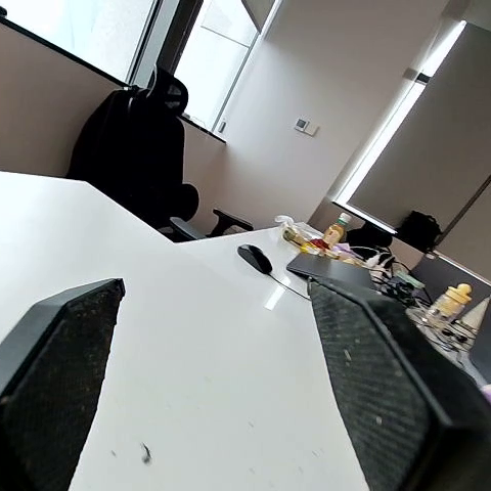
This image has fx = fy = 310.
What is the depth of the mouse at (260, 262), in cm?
72.6
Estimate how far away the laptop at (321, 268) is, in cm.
87.0
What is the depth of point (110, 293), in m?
0.092
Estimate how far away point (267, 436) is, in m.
0.292
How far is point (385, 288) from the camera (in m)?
1.237
